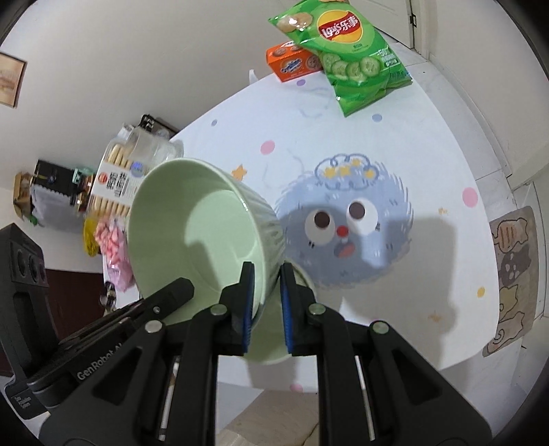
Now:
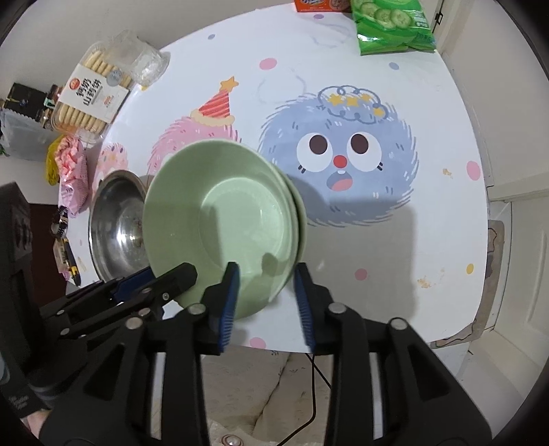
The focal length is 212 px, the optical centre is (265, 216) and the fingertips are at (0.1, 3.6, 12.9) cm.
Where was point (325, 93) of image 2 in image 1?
[320, 168]
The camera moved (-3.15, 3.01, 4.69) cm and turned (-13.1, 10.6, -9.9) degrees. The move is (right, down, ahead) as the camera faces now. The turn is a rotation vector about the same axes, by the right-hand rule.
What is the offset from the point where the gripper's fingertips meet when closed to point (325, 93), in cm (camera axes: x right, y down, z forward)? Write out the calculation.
Match in image 1: (320, 168)
Lens distortion: too large to triangulate
Depth by eye ≈ 21.1 cm
Right of the camera ≈ 7.0 cm
Down from the camera ≈ -14.4 cm
From the fingertips = (right, down, depth) - fingertips = (7.0, -14.4, 21.1) - (0.1, 3.6, 12.9) = (6.9, -18.0, 8.2) cm
Between the fingers? no
